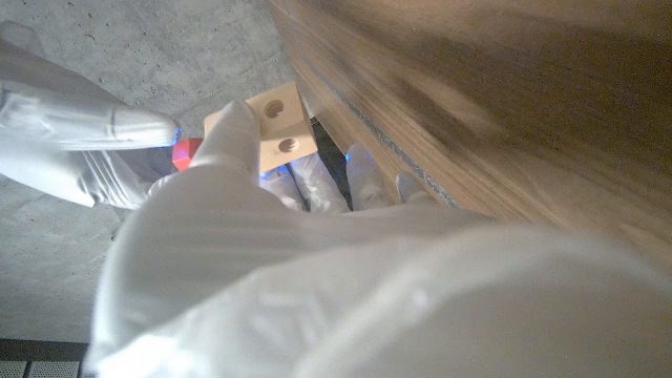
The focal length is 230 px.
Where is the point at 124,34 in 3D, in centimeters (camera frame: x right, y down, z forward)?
(-50.9, -36.6, 57.5)

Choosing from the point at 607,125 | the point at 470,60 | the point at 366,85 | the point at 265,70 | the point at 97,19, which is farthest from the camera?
the point at 265,70

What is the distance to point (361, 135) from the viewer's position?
1.416 feet

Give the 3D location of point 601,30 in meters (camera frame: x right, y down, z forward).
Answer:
(0.099, -0.056, 0.086)

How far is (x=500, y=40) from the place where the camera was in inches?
4.72

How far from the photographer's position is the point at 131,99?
66.1cm

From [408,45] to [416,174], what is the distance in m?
0.15

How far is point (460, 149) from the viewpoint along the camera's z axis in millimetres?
192

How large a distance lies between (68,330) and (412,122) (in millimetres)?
1736

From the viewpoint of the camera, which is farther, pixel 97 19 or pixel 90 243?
pixel 90 243

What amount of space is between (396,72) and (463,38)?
8.9cm

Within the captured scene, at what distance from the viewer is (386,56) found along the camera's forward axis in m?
0.22

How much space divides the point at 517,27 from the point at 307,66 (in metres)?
0.52

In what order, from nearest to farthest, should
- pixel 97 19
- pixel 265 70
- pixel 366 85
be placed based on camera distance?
1. pixel 366 85
2. pixel 97 19
3. pixel 265 70

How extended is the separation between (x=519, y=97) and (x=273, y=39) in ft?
2.47

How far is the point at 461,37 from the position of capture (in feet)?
0.46

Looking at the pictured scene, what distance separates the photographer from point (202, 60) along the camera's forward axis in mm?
670

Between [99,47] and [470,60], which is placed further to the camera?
[99,47]

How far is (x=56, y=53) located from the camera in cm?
55.0

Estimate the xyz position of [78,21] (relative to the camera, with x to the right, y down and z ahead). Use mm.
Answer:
(-576, -365, 534)

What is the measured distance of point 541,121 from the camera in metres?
0.12

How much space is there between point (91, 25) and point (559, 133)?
86.5 centimetres
